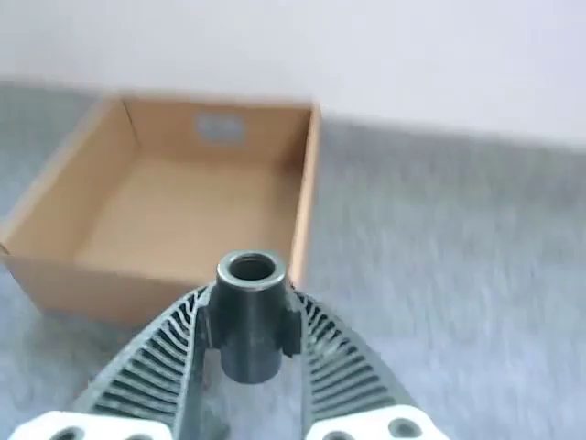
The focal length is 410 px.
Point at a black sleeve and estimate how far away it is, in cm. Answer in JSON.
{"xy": [247, 312], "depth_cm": 10.4}
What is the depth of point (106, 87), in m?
0.518
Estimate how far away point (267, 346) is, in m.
0.113
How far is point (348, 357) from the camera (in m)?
0.093
